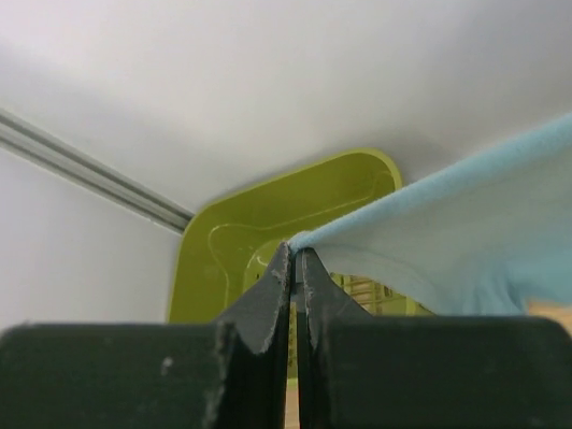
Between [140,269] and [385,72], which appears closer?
[385,72]

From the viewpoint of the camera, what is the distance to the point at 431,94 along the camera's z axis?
1.655 ft

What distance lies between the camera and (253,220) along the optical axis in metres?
0.711

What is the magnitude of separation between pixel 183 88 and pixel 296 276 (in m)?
0.417

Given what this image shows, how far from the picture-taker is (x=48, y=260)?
0.513m

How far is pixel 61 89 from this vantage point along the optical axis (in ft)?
1.551

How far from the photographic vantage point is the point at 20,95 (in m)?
0.476

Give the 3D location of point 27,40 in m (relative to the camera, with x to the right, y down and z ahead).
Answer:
(-0.255, -0.172, 0.420)

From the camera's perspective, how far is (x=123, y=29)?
0.413 metres

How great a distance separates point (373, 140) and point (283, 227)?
0.226 meters

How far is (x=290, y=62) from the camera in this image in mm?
456

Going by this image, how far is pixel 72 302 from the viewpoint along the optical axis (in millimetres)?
521

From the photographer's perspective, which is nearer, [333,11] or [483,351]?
[483,351]

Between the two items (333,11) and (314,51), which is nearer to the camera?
(333,11)

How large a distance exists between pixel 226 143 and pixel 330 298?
493 millimetres

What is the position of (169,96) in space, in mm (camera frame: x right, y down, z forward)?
(-134, -137, 490)

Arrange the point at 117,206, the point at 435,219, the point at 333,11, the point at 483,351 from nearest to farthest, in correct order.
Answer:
the point at 483,351 < the point at 435,219 < the point at 333,11 < the point at 117,206

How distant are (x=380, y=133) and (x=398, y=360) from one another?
1.836 feet

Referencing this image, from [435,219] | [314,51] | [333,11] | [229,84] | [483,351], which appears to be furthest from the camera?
[229,84]

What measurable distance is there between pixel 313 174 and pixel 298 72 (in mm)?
155

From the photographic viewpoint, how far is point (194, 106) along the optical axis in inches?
19.96

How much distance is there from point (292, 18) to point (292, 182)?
9.52 inches

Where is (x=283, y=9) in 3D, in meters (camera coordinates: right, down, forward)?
(-0.002, -0.198, 0.401)
